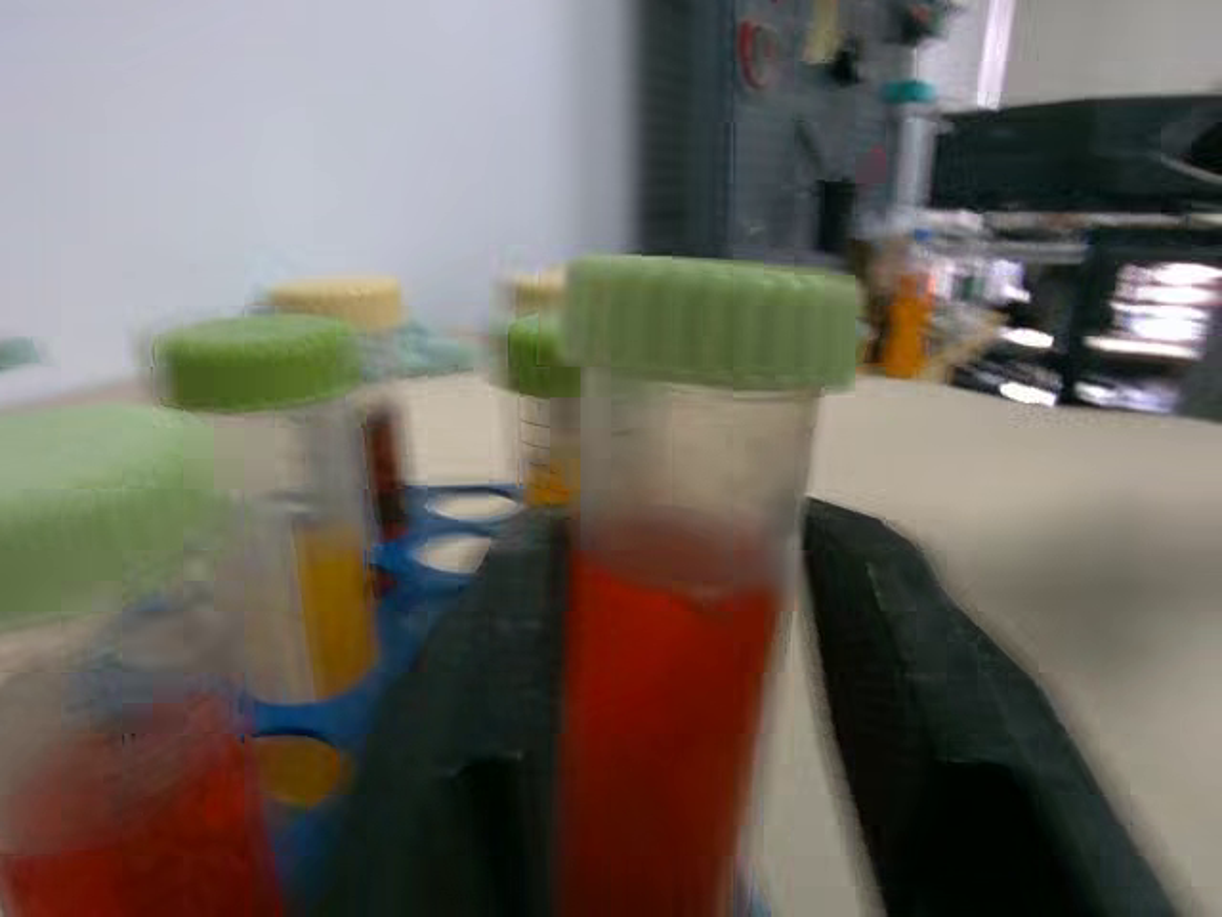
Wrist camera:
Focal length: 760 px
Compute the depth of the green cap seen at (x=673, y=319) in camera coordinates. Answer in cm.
Depth: 7.6 cm.
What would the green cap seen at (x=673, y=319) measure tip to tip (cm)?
Estimated 3.2 cm.
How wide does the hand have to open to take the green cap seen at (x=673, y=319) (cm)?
I'd put it at 1.2 cm.
